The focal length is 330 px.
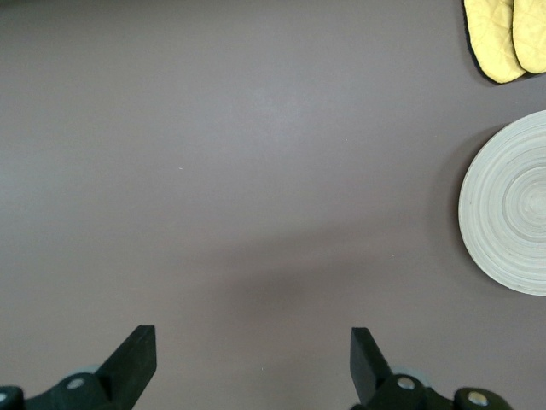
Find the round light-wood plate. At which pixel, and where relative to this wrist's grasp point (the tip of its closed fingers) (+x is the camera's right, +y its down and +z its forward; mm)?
(512, 214), offset (396, -52, 369)

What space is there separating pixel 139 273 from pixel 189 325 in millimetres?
129

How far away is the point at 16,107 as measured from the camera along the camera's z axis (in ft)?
1.81

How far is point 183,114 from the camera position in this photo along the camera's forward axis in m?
0.55

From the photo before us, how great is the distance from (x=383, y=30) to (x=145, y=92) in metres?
0.40

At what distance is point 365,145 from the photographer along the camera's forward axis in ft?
1.78

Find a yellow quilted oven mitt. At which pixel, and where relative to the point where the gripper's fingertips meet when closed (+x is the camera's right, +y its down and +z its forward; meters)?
(503, 33), offset (0.359, -0.330, 0.337)

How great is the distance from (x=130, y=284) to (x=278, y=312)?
268mm

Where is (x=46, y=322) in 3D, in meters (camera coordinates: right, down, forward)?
(-0.421, 0.209, 0.601)

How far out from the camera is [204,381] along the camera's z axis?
607 millimetres

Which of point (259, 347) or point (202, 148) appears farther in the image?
point (259, 347)

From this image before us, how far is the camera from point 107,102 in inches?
21.54

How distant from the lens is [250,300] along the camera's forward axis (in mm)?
584

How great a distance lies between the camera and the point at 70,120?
0.55m

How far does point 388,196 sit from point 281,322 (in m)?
0.29

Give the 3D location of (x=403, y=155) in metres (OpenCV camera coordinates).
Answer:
(0.212, -0.087, 0.544)

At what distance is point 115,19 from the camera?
530mm

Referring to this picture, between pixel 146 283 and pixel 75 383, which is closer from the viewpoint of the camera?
pixel 75 383
